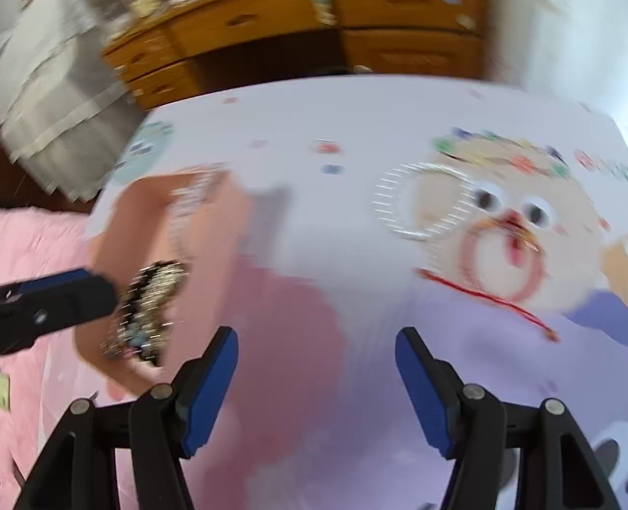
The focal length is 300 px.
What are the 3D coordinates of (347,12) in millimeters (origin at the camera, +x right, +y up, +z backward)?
(75, 559, -521)

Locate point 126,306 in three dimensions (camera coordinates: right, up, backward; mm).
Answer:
(-167, -46, -228)

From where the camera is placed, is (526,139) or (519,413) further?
(526,139)

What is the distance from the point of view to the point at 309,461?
16.0 cm

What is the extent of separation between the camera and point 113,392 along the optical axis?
0.214 meters

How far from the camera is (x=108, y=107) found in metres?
0.880

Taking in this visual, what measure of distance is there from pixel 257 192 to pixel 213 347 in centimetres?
18.3

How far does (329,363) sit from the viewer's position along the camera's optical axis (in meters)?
0.185

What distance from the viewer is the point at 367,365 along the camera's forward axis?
0.586 feet

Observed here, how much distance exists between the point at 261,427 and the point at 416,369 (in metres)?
0.137

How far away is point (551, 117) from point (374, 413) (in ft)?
1.066

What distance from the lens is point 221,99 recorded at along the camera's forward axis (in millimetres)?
348

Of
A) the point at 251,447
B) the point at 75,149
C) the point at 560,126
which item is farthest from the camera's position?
the point at 75,149

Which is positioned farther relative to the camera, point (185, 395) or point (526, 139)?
point (526, 139)

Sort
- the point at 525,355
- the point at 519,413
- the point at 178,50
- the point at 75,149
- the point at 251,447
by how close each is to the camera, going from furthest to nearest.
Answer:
the point at 75,149, the point at 178,50, the point at 251,447, the point at 525,355, the point at 519,413

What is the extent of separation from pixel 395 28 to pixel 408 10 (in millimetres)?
63

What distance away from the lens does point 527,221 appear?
0.608 feet

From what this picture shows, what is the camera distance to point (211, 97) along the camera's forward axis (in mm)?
357

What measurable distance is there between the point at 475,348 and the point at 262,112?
30.9 centimetres

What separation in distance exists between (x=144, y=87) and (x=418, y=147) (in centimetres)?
106.9

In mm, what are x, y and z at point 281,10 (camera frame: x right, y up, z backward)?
(-81, 591, -543)

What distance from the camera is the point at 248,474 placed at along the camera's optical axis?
16.3 cm

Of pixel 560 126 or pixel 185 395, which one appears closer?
pixel 185 395
